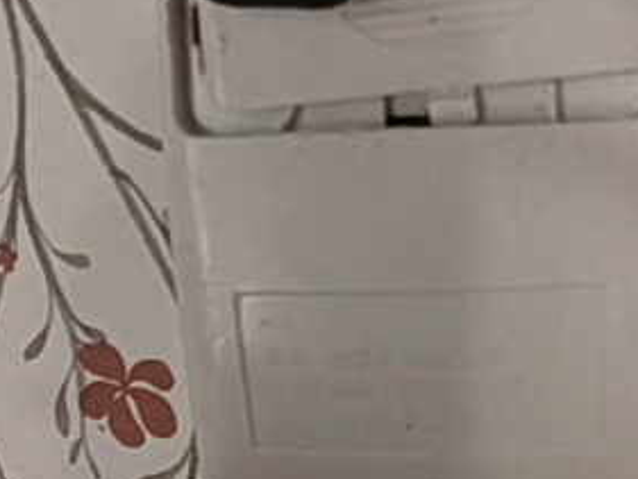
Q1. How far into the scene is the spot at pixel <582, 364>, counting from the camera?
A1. 7.5 cm

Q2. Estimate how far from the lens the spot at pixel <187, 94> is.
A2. 7.8 cm

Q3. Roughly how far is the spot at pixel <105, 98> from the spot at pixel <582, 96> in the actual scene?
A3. 5.8 cm

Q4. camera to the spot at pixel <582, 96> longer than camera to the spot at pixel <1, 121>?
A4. No

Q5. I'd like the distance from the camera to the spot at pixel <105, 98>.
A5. 9.5 cm

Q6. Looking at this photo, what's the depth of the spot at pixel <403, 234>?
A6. 7.6 cm

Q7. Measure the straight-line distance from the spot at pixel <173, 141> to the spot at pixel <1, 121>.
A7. 3.5 cm

